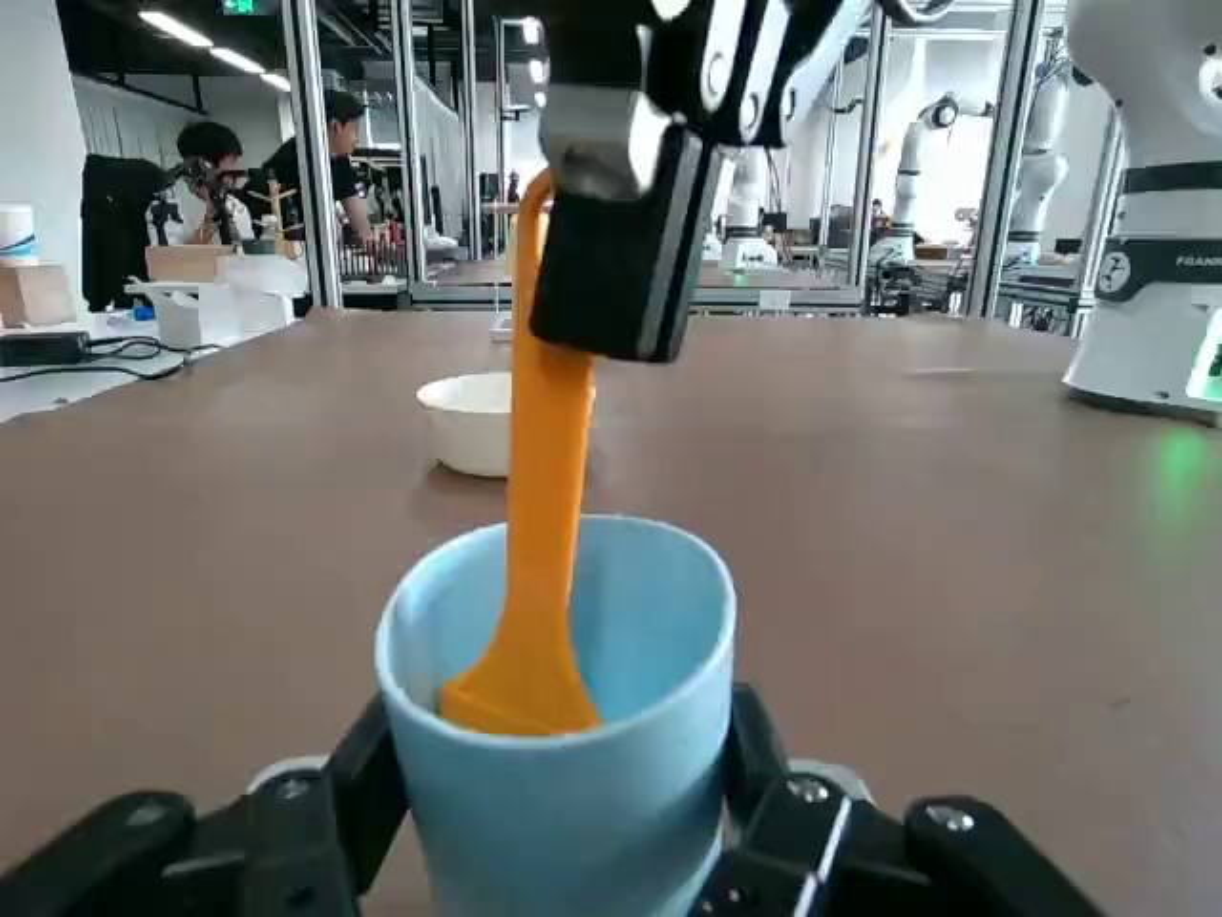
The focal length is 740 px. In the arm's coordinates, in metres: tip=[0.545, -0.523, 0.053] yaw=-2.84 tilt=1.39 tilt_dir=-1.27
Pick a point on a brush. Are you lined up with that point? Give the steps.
Brush: at (533, 553)
Where the gripper would land if it went straight down: (580, 915)
Offset right in the image ≈ -0.006 m
Offset up in the image ≈ -0.016 m (measured in the arm's xy plane; from this camera angle, the point appears above the landing spot)
Image right, in the arm's axes = (cos(yaw), sin(yaw)) = (cos(-2.84), sin(-2.84)) = (-0.955, -0.297)
Image up, in the arm's axes = (-sin(yaw), cos(yaw)) = (0.297, -0.955)
Move = offset right × image right + offset up × image up = -0.006 × (-0.955, -0.297) + (-0.016) × (0.297, -0.955) = (0.001, 0.017) m
Goal = tip + move = (0.545, -0.523) + (0.001, 0.017) = (0.546, -0.506) m
Distance to move = √(0.001² + 0.017²) = 0.017 m
Lined up (within 0.02 m)? 0.017 < 0.02, so yes
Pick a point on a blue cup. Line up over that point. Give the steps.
Blue cup: at (566, 763)
Where the gripper would land if it went straight down: (580, 915)
Offset right in the image ≈ 0.002 m
Offset up in the image ≈ -0.048 m (measured in the arm's xy plane; from this camera angle, the point appears above the landing spot)
Image right, in the arm's axes = (cos(yaw), sin(yaw)) = (cos(-2.84), sin(-2.84)) = (-0.955, -0.297)
Image up, in the arm's axes = (-sin(yaw), cos(yaw)) = (0.297, -0.955)
Move = offset right × image right + offset up × image up = 0.002 × (-0.955, -0.297) + (-0.048) × (0.297, -0.955) = (-0.016, 0.045) m
Goal = tip + move = (0.545, -0.523) + (-0.016, 0.045) = (0.529, -0.478) m
Distance to move = √((-0.016)² + 0.045²) = 0.048 m
Already lined up (within 0.02 m)? 0.048 ≥ 0.02, so no
